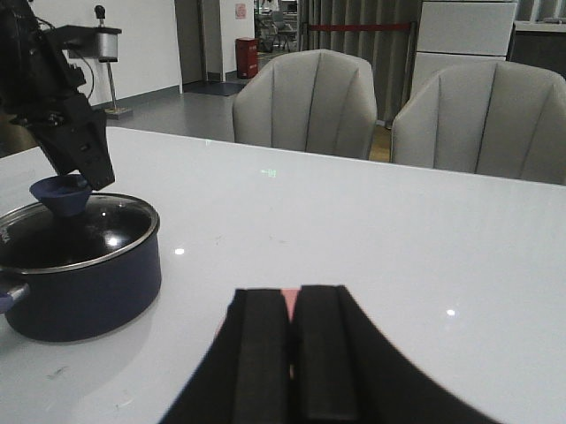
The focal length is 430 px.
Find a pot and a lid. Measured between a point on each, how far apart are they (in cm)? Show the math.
Pot: pixel (81, 274), depth ≈ 39.1 cm
Lid: pixel (42, 242), depth ≈ 42.9 cm
Gap across the image ≈ 6.1 cm
Depth gap = 42.9 − 39.1 = 3.8 cm
Straight-line distance = √(gap across the image² + depth gap²) = √(6.1² + 3.8²) = 7.2 cm
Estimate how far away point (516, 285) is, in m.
0.527
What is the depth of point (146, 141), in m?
1.049
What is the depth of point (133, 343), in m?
0.430
